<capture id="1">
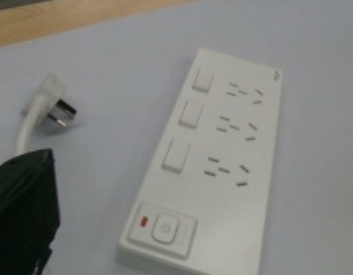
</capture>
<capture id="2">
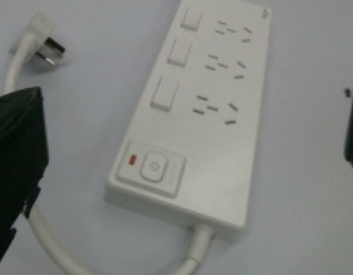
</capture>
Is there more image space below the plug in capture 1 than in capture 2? no
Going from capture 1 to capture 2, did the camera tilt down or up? down
